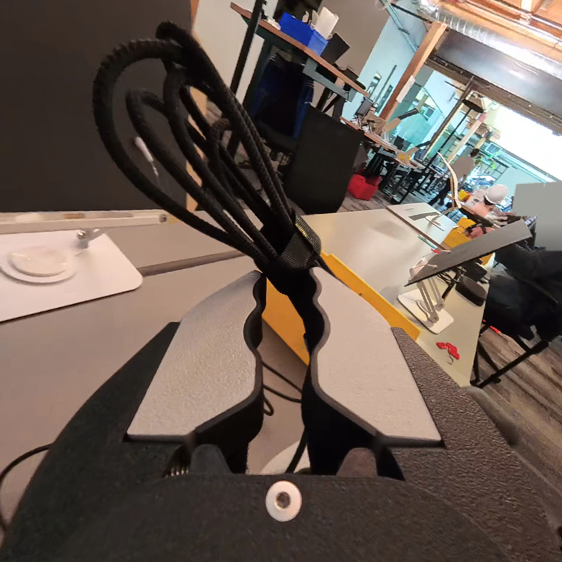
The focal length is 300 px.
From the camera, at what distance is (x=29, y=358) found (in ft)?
1.069

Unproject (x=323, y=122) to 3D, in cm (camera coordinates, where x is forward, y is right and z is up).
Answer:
(145.1, 20.8, 75.5)

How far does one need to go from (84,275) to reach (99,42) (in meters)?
0.284

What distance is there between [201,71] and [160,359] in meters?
0.087

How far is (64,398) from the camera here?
1.019ft

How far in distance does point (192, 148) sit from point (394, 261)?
1.247 meters

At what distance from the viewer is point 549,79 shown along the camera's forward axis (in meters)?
4.635

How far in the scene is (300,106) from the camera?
9.882 ft

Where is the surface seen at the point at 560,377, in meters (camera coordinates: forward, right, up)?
(2.962, 2.900, -1.002)

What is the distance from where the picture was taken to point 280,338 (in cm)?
52.9

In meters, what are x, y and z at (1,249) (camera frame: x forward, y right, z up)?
(0.406, -0.373, 0.041)

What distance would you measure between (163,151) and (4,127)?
0.275m

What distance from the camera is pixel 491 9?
4527mm

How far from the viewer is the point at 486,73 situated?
199.77 inches

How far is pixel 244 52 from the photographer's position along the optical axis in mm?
1735

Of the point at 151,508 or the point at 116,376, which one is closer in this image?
the point at 151,508

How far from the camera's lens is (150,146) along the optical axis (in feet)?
0.298

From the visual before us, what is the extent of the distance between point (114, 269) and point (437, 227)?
2.260 metres

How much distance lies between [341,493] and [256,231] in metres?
0.086

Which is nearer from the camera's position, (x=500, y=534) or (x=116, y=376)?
(x=500, y=534)
